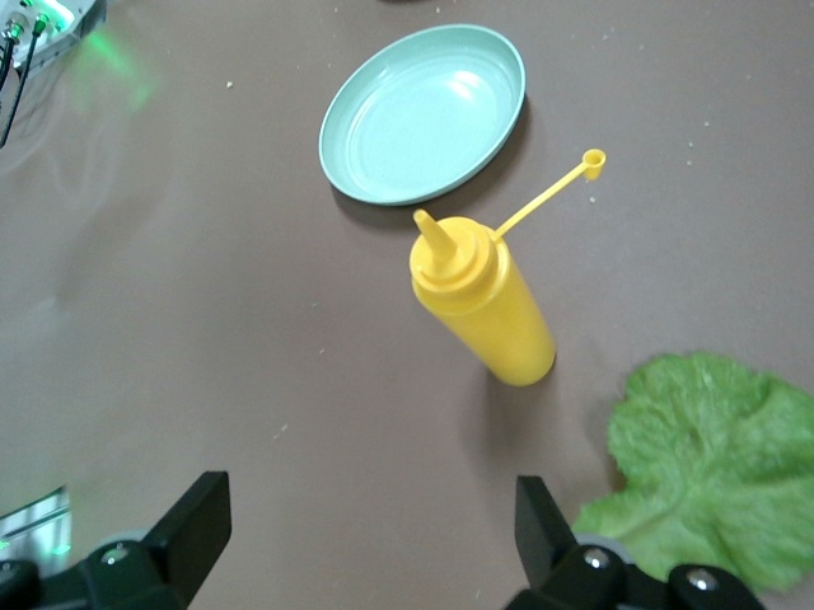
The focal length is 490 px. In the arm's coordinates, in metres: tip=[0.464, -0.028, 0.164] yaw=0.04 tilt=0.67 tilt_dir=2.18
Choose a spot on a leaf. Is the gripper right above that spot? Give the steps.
Leaf: pixel (712, 458)
Spot straight below the gripper: (501, 507)
Offset right in the image ≈ 0.122 m
Offset up in the image ≈ 0.020 m
Image right, in the arm's axes = (cos(yaw), sin(yaw)) = (cos(0.04), sin(0.04)) = (0.999, 0.040)
Image up, in the arm's axes = (-sin(yaw), cos(yaw)) = (-0.040, 0.999)
Move = offset right × image right + offset up × image up = 0.122 × (0.999, 0.040) + 0.020 × (-0.040, 0.999) = (0.121, 0.025) m
Target = tip + move = (0.464, -0.028) + (0.121, 0.025) = (0.585, -0.003) m
Distance to move = √(0.121² + 0.025²) = 0.124 m
Lined up (within 0.02 m)? 0.124 ≥ 0.02, so no
